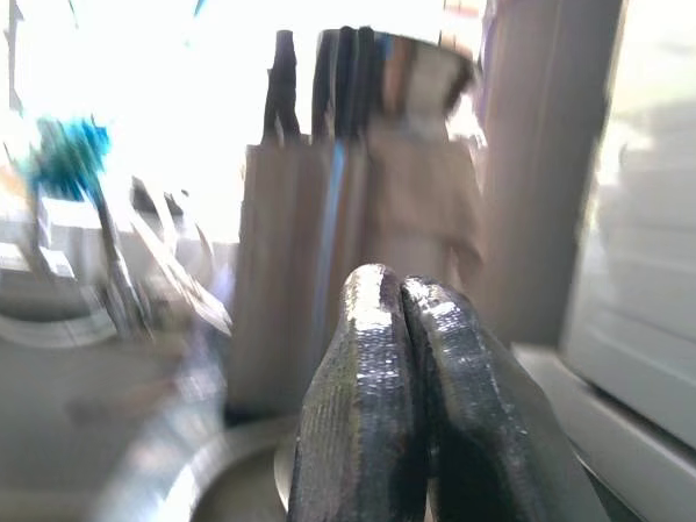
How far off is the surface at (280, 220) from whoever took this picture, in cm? 36.5
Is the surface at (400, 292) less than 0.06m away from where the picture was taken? no
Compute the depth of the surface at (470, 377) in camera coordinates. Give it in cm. 6.1
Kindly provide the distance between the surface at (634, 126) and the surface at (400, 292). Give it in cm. 46.7
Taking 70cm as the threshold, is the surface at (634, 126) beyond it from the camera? no
